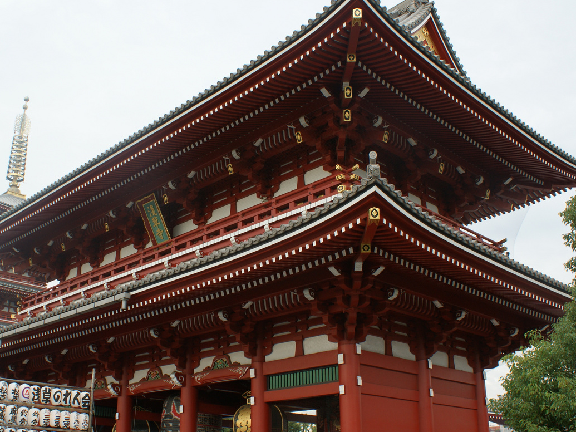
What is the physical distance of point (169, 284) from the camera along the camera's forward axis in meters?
14.6

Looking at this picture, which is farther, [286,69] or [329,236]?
[286,69]

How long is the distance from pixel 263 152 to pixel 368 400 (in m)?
7.06

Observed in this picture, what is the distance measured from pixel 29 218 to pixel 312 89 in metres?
12.5

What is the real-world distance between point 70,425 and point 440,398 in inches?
362

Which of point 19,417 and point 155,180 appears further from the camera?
point 155,180

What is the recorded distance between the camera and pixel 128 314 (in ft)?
52.8

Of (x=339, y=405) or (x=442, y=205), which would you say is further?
(x=442, y=205)

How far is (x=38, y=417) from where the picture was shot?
12486mm

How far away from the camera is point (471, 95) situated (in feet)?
51.0

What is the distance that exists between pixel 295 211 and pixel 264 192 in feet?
7.71

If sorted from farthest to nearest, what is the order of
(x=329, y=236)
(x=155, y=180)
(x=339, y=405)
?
1. (x=155, y=180)
2. (x=339, y=405)
3. (x=329, y=236)

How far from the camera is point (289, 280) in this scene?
1393 centimetres

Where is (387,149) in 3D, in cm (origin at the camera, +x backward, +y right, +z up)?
(-1635, 262, 177)

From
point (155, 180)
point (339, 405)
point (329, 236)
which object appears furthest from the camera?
point (155, 180)

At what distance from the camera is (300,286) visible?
1390 cm

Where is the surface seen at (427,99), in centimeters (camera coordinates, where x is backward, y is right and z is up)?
(-1550, 349, 292)

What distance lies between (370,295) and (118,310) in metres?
6.76

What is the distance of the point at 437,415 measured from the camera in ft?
51.1

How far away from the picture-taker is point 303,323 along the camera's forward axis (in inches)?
579

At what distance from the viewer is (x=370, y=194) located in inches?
443

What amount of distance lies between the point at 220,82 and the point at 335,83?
288 cm

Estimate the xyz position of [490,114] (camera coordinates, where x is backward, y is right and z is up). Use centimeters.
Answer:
(-1624, 527, 265)
